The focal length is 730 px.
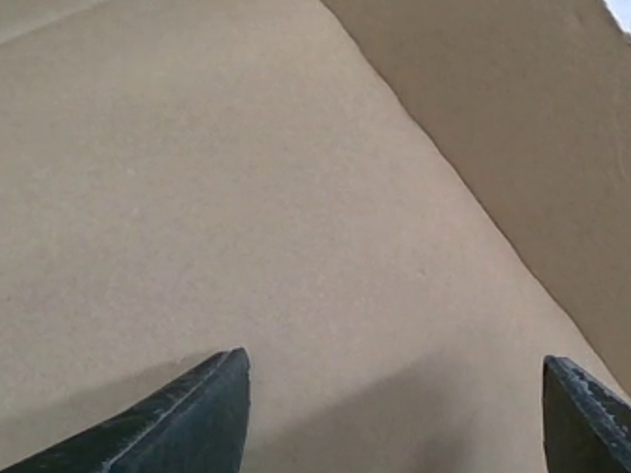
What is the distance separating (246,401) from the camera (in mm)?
153

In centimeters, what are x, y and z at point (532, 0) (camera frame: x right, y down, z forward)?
(4.9, -5.4, 16.2)

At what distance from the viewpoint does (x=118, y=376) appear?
0.150 metres

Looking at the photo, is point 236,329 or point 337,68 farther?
point 337,68

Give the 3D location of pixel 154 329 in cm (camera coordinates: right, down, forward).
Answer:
(-3.2, 1.9, 15.5)

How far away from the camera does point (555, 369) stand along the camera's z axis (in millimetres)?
135

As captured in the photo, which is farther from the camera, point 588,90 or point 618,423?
point 588,90

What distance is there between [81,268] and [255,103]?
5.6 centimetres

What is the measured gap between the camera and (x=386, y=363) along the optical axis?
167 millimetres

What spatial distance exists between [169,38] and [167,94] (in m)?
0.015

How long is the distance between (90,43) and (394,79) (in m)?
0.072

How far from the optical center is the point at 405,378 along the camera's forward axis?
6.59 inches

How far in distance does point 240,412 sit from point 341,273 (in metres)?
0.041

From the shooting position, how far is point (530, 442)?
172mm

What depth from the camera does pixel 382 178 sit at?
18.3 centimetres

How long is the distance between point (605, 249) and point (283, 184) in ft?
0.262

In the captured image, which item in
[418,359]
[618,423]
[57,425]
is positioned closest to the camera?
[618,423]

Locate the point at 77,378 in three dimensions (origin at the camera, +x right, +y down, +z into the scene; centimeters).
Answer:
(-4.5, 2.8, 14.8)

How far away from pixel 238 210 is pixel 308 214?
0.016 meters

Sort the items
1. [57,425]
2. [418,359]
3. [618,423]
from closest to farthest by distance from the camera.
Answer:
[618,423]
[57,425]
[418,359]

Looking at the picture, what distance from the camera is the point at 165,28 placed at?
0.587ft

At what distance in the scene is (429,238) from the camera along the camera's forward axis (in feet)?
0.595

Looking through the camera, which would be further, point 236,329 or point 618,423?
point 236,329
